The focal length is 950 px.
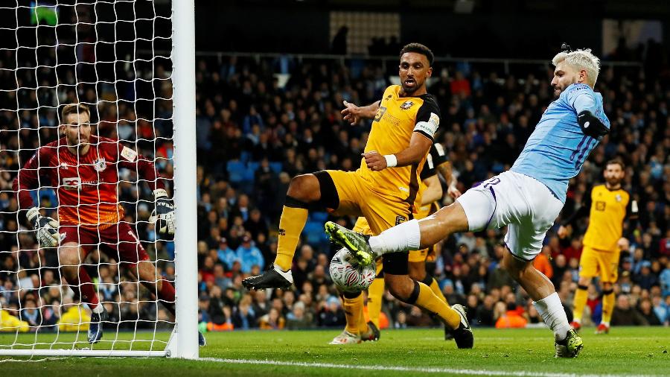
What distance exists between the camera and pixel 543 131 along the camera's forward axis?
7.26m

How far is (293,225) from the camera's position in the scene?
25.8ft

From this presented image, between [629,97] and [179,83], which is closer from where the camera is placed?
[179,83]

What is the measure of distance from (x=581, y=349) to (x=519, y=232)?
1428 millimetres

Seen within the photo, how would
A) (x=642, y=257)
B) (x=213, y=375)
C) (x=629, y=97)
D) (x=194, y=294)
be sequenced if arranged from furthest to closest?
(x=629, y=97)
(x=642, y=257)
(x=194, y=294)
(x=213, y=375)

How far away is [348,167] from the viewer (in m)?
20.3

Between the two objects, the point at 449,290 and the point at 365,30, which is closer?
the point at 449,290

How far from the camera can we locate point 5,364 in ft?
22.0

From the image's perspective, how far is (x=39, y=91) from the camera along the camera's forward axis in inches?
717

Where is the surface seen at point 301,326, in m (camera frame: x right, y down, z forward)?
(-0.62, 2.52, 17.28)

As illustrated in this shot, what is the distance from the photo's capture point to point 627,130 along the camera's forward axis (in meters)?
24.3

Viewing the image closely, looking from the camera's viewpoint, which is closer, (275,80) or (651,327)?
(651,327)

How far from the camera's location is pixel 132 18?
23172 millimetres

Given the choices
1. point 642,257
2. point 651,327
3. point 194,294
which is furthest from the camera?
point 642,257

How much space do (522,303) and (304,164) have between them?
5.67 metres

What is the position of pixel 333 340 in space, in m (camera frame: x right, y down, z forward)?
(-0.02, 1.76, 10.98)

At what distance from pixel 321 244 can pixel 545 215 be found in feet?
43.8

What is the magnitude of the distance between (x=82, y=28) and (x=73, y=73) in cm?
405

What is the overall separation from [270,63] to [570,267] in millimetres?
9114

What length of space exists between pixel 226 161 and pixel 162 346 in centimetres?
1160

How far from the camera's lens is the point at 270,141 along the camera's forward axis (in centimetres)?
2153

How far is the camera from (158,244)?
58.0 feet

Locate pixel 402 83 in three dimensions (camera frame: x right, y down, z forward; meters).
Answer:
(0.61, -0.95, 8.52)
